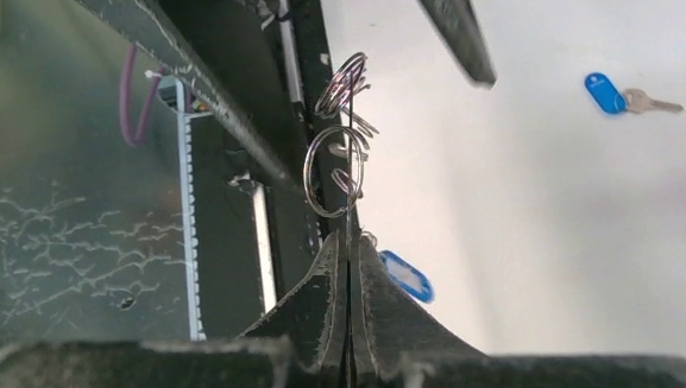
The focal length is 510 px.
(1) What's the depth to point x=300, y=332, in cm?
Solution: About 8.0 cm
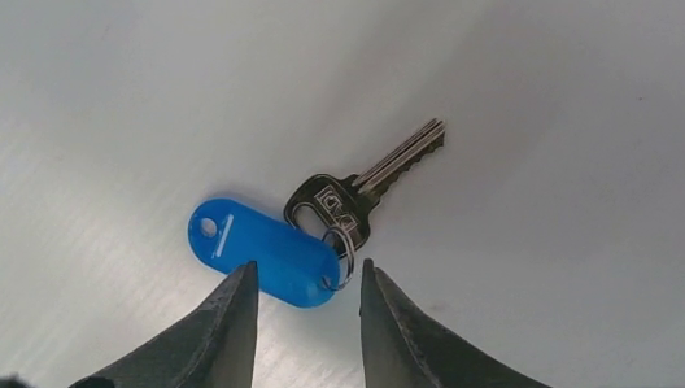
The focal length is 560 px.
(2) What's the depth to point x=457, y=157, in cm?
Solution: About 16.4 cm
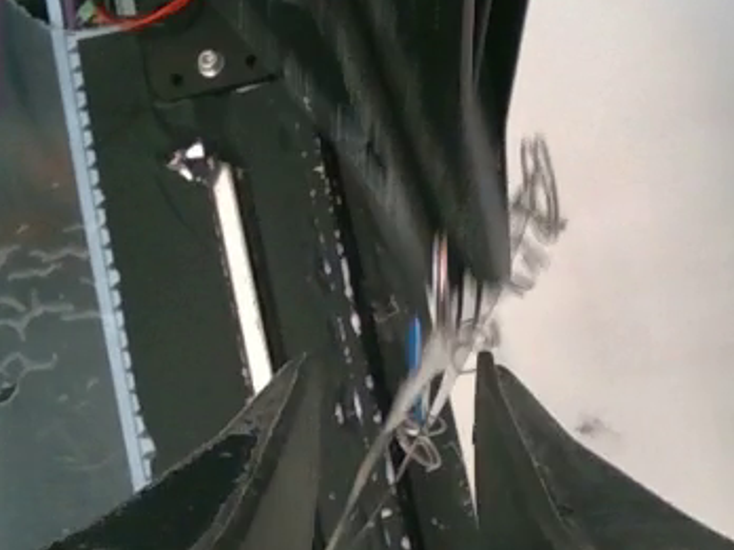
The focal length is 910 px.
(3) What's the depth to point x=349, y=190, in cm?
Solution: About 48.4 cm
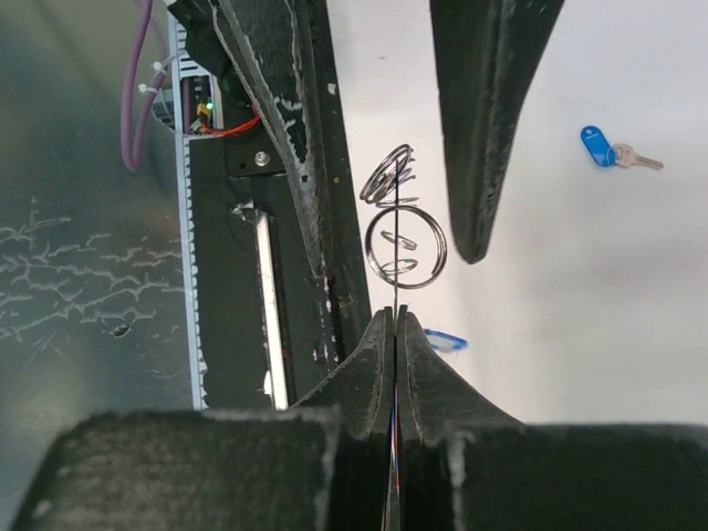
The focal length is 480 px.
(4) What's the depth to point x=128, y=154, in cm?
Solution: About 47.7 cm
